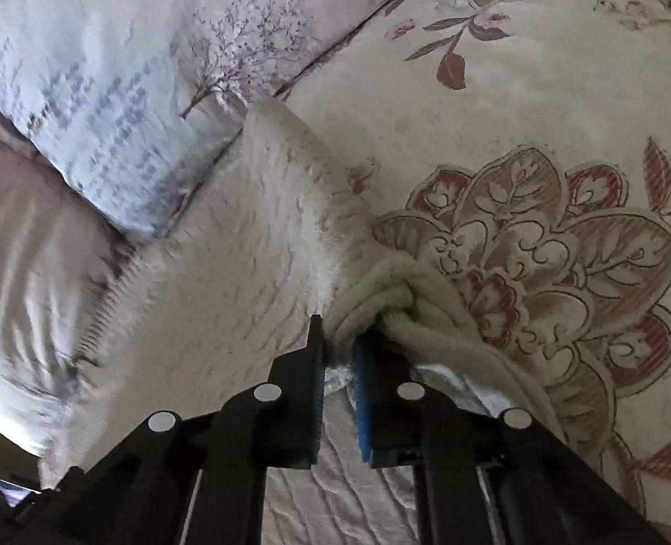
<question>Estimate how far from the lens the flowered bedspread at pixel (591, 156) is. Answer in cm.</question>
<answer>Its depth is about 8.1 cm.</answer>
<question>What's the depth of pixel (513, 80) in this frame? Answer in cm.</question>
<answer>It's 11.3 cm away.</answer>
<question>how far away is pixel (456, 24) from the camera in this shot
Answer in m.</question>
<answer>Close to 0.150 m.</answer>
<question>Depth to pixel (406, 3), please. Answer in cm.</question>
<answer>19.6 cm from the camera.</answer>
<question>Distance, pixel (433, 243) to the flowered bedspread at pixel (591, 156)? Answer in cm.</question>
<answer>That's roughly 6.2 cm.</answer>
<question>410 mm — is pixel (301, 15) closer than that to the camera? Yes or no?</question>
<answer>yes</answer>
